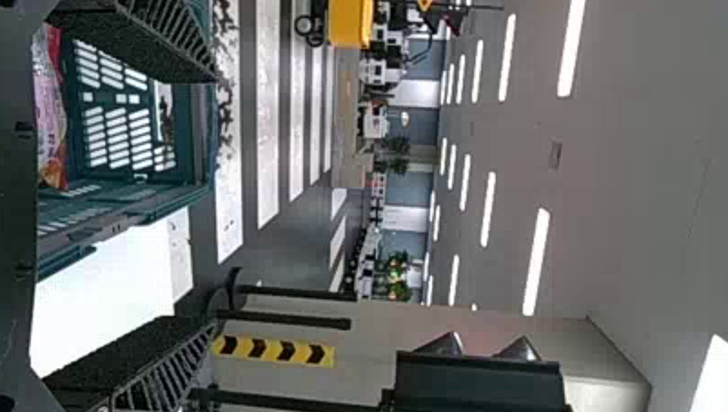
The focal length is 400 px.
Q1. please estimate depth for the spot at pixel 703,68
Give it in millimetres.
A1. 2061 mm

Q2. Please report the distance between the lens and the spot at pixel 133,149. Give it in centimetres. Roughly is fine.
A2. 44 cm

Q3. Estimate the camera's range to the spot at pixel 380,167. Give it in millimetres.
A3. 13713 mm

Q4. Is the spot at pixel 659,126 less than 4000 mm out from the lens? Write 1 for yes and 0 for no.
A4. 1

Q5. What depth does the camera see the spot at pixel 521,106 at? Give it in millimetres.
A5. 5084 mm

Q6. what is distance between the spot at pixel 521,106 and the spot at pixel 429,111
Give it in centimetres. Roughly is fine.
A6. 843 cm

